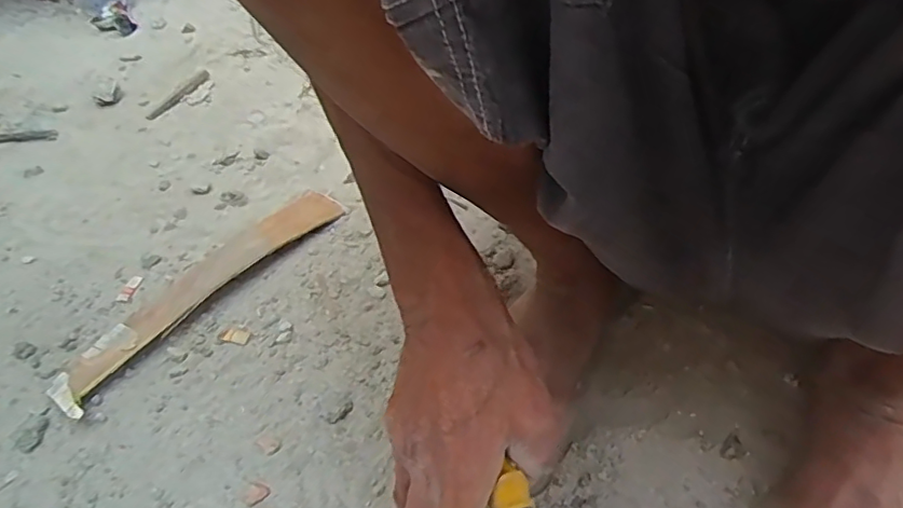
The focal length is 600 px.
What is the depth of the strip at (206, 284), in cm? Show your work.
Endpoints: (56, 403), (326, 195)
True size ≈ 31.5 cm
Size in pixels = √((326 − 56)² + (403 − 195)²) = 341 px
Distance from the camera = focal length × true size / size in pixels = 600 × 31.5 / 341 = 55.4 cm
